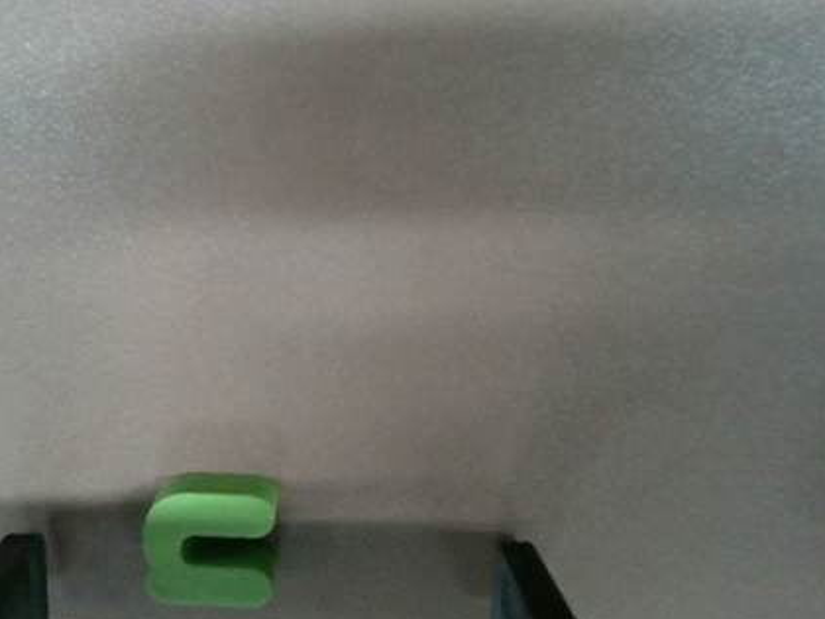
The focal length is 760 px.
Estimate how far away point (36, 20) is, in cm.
12.5
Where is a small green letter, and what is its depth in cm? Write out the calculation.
Location: (209, 521)
Endpoints: (208, 603), (212, 474)
Span in pixels = sqrt((212 - 208)**2 + (603 - 474)**2) = 129 px
Actual span ~ 2.4 cm
Distance = focal length * actual span / span in pixels = 760 * 2.4 / 129 = 14.1 cm
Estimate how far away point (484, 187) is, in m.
0.130
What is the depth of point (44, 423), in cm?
14.2
